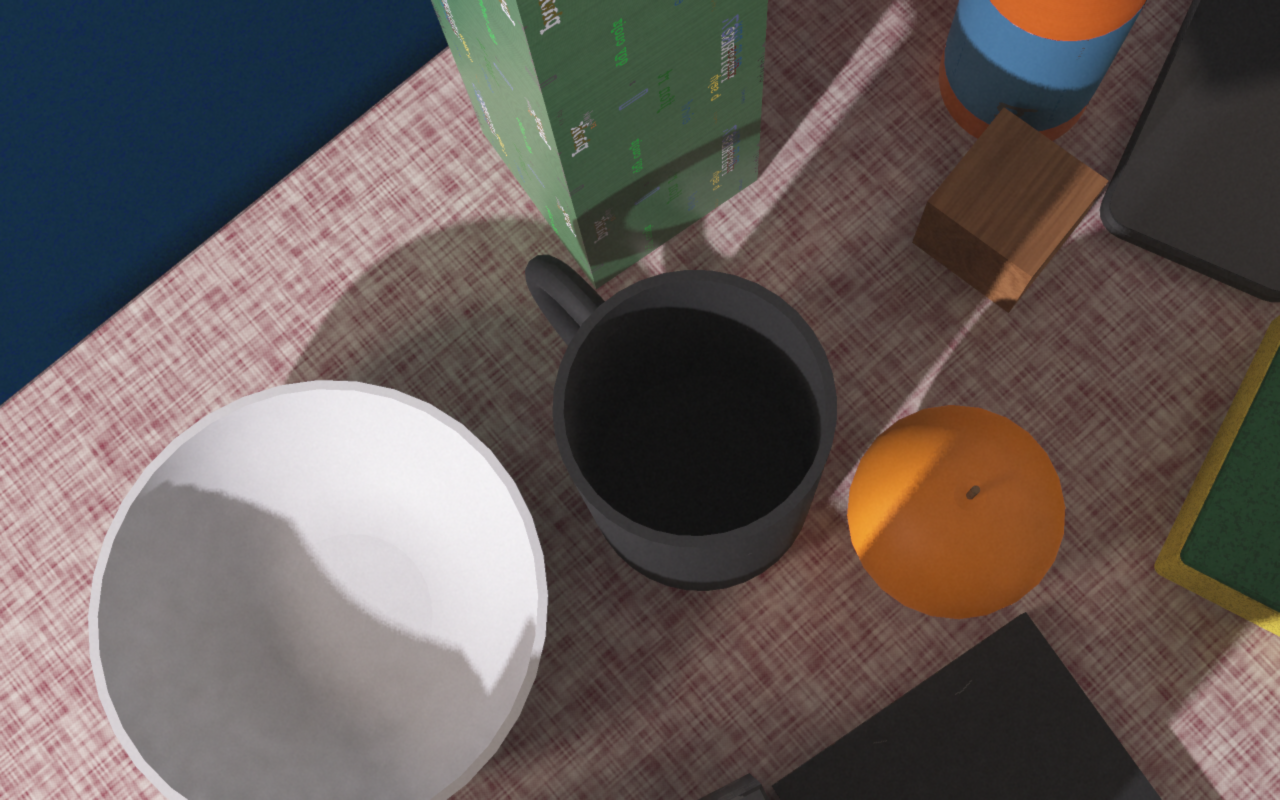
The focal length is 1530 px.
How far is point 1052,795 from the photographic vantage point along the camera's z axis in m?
0.477

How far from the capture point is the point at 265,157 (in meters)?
1.114

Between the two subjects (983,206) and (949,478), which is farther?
(983,206)

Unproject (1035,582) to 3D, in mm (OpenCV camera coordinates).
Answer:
(120, 55, 463)

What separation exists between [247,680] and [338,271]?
14.4cm

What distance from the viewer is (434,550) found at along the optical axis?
1.673 ft

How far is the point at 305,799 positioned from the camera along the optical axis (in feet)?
1.569

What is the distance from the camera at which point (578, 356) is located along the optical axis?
41.5 cm

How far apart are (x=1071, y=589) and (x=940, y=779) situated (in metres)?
0.077

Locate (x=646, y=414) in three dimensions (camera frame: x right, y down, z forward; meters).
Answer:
(0.002, 0.005, 0.517)

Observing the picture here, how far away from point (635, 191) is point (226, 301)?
0.162 m

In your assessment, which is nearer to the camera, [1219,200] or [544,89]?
[544,89]

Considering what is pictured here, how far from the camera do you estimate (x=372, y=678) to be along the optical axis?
1.647 feet

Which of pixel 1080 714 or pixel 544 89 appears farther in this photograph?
pixel 1080 714

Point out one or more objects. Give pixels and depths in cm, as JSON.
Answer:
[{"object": "block", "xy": [1007, 209], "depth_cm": 48.8}, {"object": "bowl", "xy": [318, 602], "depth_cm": 50.9}]

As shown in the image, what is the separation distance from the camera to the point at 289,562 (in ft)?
1.680

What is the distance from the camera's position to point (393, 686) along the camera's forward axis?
501mm

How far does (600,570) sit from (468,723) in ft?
0.219
